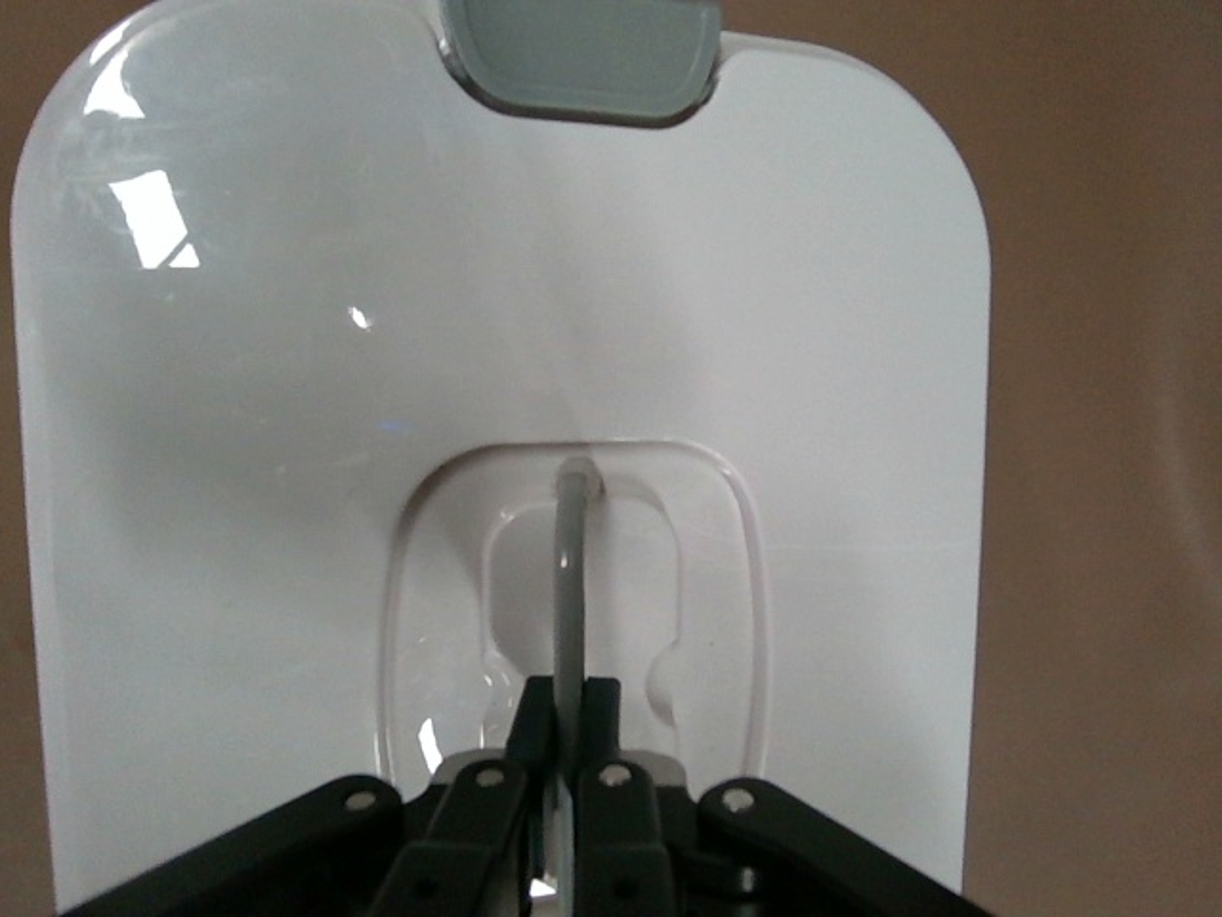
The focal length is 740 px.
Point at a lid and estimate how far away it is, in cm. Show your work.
Pixel: (231, 480)
Opposite edges: (24, 456), (984, 436)
Span in the image = sqrt((984 - 24)**2 + (456 - 436)**2) = 960 px
True span ~ 23.0 cm
Distance = focal length * true span / span in the image = 740 * 23.0 / 960 = 17.7 cm
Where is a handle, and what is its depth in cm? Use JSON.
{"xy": [569, 562], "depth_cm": 16.4}
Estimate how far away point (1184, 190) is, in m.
0.456
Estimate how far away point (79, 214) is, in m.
0.155
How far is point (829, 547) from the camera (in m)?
0.199
